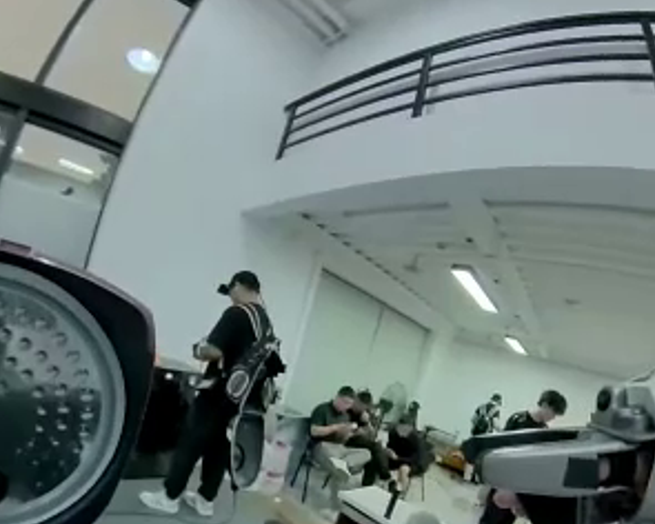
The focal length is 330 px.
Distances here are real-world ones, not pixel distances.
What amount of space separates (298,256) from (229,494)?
2.563 metres

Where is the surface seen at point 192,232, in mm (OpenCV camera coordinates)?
(-1187, -311, 2944)

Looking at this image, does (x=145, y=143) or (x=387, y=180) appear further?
(x=145, y=143)

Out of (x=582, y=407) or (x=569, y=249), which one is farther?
(x=582, y=407)

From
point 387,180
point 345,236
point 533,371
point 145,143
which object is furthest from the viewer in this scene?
point 533,371

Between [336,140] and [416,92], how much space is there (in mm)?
718

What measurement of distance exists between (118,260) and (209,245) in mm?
832

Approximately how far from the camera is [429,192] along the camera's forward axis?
2177 mm

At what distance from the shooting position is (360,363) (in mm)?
4758

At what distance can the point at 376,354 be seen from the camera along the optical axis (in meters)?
4.966

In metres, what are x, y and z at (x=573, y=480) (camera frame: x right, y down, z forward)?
(0.155, 0.116, 0.151)

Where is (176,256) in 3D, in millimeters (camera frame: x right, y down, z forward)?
(-1302, -101, 2830)

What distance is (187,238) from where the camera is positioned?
2.911m

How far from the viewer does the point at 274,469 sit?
249.2cm

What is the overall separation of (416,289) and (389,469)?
2.839 meters

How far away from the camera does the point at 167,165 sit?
2828 millimetres

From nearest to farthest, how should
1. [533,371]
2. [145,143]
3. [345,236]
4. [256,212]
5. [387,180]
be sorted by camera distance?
[387,180] → [145,143] → [256,212] → [345,236] → [533,371]

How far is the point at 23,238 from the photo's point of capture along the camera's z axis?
214.6cm

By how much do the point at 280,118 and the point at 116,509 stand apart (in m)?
3.763

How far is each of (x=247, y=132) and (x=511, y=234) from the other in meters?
2.545

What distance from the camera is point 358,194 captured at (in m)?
2.492

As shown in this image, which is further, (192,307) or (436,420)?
(436,420)

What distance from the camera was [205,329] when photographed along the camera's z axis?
116.87 inches
